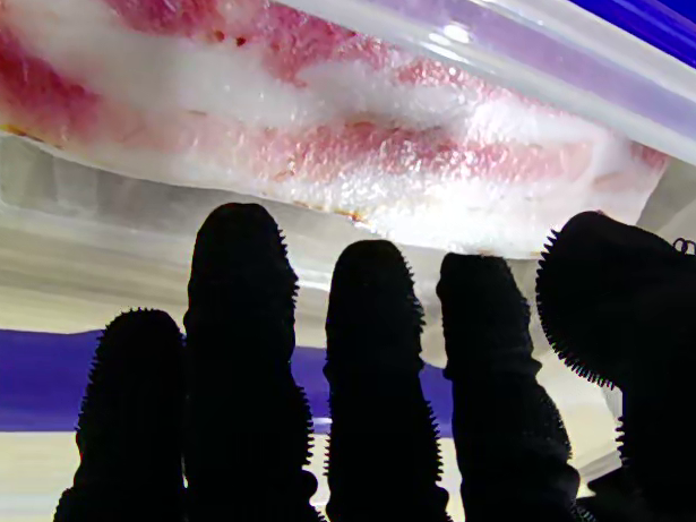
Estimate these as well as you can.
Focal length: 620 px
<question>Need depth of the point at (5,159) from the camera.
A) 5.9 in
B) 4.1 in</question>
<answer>A)</answer>
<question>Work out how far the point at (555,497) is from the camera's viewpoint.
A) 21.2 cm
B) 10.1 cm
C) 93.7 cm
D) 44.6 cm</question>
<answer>B)</answer>
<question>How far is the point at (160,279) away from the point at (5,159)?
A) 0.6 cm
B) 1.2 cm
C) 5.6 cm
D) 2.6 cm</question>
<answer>C)</answer>
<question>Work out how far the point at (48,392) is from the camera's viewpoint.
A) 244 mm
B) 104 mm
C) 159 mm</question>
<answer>C)</answer>
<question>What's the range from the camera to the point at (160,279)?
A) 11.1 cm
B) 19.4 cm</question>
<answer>B)</answer>
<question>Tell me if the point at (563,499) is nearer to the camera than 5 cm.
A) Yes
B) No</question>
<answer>B)</answer>
